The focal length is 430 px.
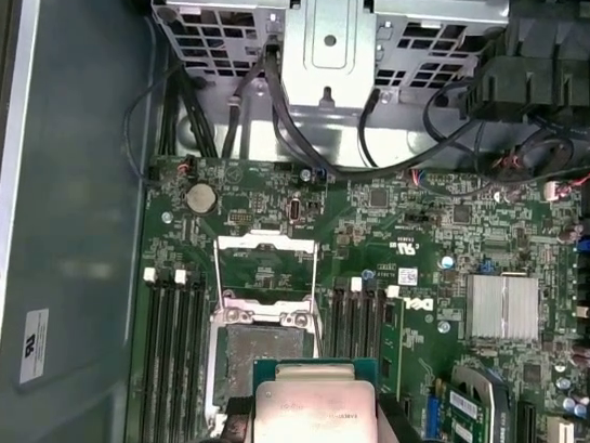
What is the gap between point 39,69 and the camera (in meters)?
0.169

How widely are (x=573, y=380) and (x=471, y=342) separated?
73mm

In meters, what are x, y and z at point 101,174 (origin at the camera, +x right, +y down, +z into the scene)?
(-0.107, -0.026, 0.237)

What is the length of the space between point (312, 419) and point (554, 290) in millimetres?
229

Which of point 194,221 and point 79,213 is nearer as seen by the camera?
point 79,213

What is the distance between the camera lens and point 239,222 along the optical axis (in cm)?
29.8

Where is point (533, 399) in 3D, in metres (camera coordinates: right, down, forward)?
(0.161, 0.120, 0.284)

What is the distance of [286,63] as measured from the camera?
22.7 centimetres

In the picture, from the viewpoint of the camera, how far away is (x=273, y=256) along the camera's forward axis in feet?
0.969

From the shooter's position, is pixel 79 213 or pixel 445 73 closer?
pixel 79 213

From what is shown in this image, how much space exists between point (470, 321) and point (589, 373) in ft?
0.284

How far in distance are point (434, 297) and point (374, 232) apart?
60 mm

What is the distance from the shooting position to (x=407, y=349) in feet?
0.944

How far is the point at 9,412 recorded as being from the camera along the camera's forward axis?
0.165 metres

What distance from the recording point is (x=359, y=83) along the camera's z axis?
0.225m

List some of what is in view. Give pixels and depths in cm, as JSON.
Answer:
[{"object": "cpu cover", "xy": [265, 266], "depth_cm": 29.4}]

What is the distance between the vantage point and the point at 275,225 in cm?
29.8
